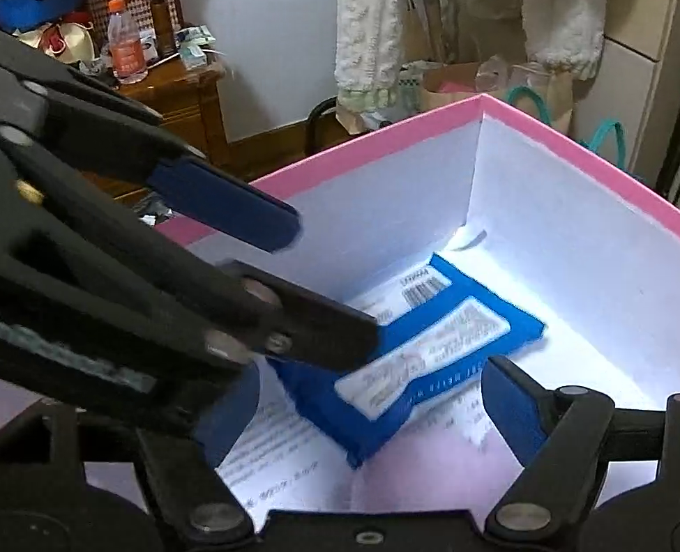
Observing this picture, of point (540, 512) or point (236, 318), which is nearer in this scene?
point (540, 512)

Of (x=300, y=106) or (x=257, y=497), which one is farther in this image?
(x=300, y=106)

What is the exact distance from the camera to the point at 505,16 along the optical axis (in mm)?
1088

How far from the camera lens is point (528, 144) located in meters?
0.25

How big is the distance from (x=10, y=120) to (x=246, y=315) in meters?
0.07

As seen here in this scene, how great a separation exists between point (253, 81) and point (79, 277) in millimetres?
1429

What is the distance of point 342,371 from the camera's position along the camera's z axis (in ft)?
0.45

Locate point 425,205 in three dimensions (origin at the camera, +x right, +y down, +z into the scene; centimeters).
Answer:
(4.8, -4.0, 29.1)

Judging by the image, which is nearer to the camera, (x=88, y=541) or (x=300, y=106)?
(x=88, y=541)

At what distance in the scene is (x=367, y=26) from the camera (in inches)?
31.26

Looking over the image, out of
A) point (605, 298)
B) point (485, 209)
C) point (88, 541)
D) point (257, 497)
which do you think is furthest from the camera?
point (485, 209)

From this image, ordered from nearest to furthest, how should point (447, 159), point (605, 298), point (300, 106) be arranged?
point (605, 298), point (447, 159), point (300, 106)

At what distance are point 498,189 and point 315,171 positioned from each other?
0.384 ft

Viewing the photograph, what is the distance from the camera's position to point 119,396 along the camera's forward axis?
0.248ft

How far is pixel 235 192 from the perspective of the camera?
6.78 inches

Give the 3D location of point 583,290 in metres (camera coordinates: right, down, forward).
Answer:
(0.131, 0.009, 0.260)

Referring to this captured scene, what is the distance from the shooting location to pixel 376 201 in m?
0.27

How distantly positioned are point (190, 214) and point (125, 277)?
9.6 cm

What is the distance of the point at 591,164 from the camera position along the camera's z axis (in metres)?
0.22

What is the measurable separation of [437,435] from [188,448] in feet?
0.51

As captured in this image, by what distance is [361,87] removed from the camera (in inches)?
34.30

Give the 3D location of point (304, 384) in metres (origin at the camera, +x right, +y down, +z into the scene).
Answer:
(-0.017, 0.051, 0.241)

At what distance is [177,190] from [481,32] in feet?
4.05
